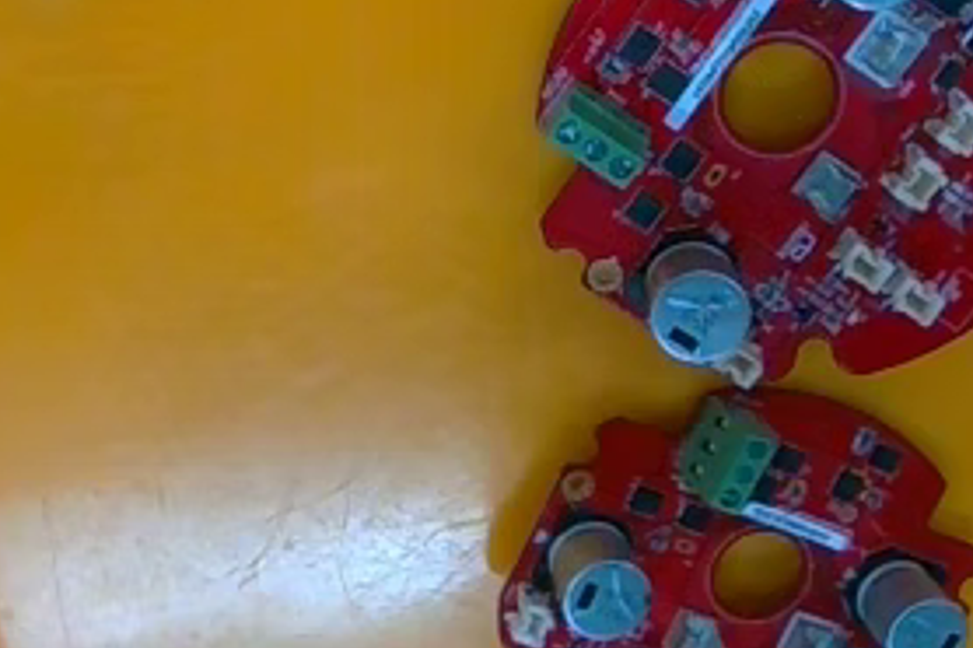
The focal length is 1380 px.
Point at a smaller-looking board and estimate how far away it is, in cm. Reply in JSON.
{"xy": [652, 625], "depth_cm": 26.5}
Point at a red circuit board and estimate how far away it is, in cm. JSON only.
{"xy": [967, 204], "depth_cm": 22.8}
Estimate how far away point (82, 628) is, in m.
0.273
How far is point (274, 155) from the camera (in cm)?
23.4
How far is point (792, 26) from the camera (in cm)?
22.2
